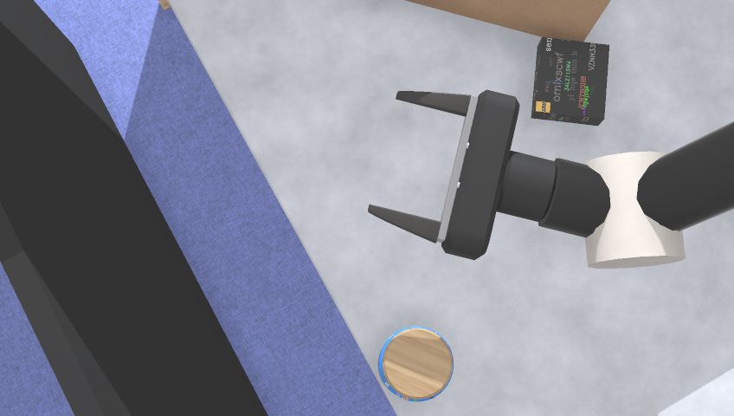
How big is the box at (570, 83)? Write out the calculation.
Physical span ≈ 8.4 cm
Edges: (567, 121), (574, 41)
Span in the image = √((574 - 567)² + (121 - 41)²) = 80 px
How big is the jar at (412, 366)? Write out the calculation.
Physical span ≈ 6.3 cm
Edges: (389, 390), (442, 337)
Span in the image = √((442 - 389)² + (390 - 337)²) = 75 px
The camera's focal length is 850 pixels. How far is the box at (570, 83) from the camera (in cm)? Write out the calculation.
Depth = focal length × physical span / span in the image = 850 × 8.4 / 80 = 89.2 cm
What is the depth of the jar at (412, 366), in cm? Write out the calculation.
Depth = focal length × physical span / span in the image = 850 × 6.3 / 75 = 71.4 cm
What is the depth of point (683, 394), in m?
0.83
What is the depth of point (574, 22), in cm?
84.9
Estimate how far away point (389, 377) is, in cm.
72.2
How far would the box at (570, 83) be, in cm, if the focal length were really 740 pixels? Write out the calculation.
Depth = focal length × physical span / span in the image = 740 × 8.4 / 80 = 77.7 cm
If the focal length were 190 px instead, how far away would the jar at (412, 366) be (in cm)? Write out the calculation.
Depth = focal length × physical span / span in the image = 190 × 6.3 / 75 = 16.0 cm
